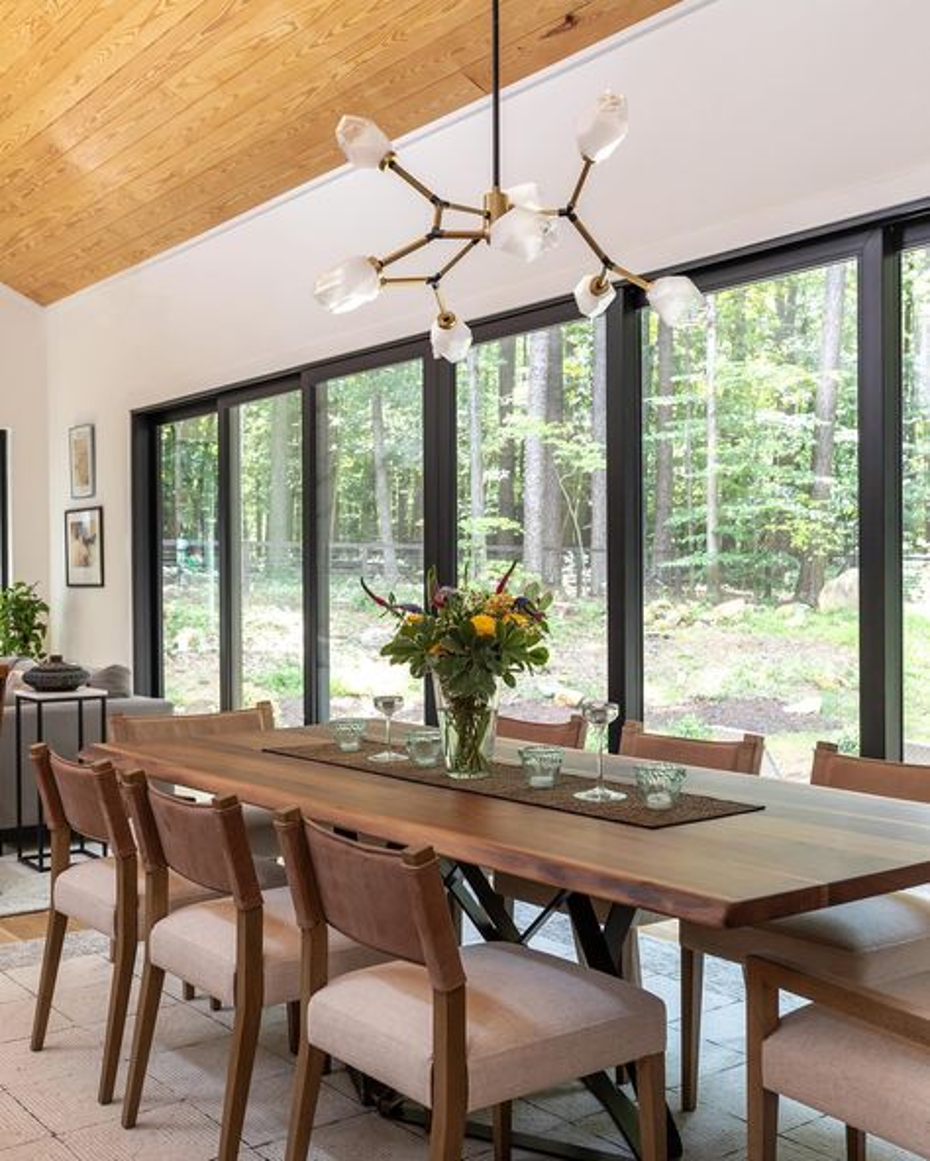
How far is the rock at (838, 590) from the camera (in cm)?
416.8
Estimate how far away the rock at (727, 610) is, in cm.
457.4
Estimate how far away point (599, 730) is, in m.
2.920
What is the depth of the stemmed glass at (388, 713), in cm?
353.5
